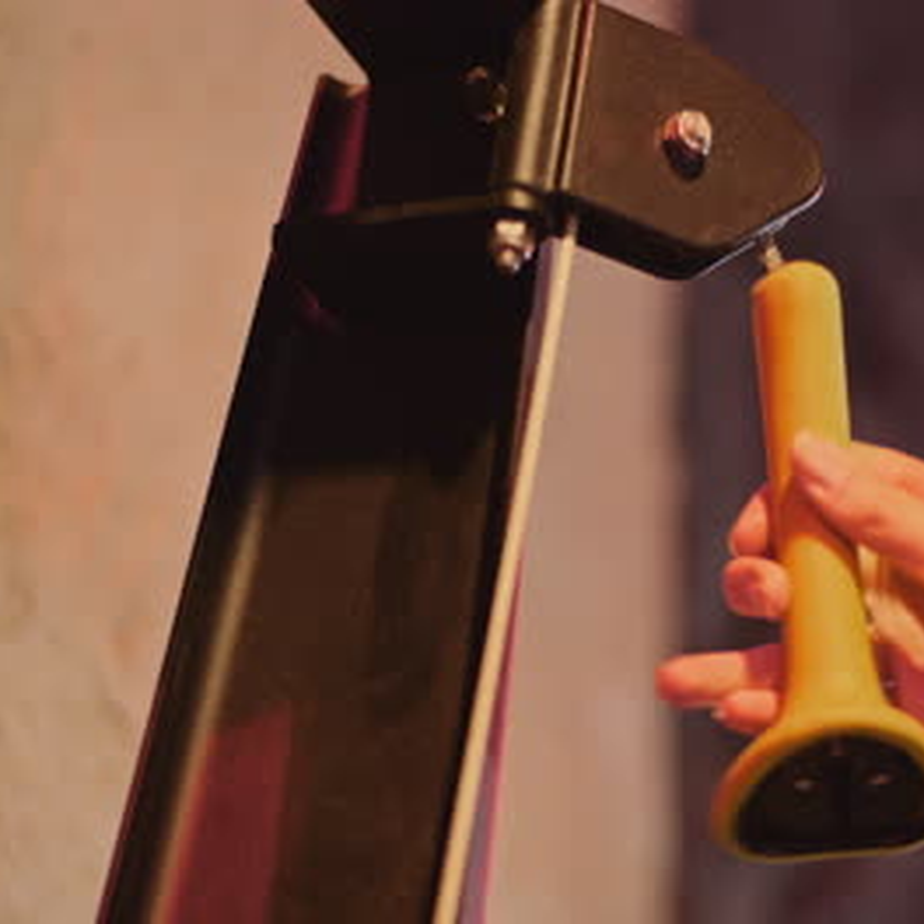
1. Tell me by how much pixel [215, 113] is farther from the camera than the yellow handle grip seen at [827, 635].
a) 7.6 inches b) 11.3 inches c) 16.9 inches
a) 7.6 inches
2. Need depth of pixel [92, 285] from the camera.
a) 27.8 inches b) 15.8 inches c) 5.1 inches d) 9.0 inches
a) 27.8 inches
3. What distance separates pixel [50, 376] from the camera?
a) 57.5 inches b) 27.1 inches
b) 27.1 inches
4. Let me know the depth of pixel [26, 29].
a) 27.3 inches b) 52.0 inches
a) 27.3 inches
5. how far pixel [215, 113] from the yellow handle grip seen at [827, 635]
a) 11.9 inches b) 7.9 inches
a) 11.9 inches
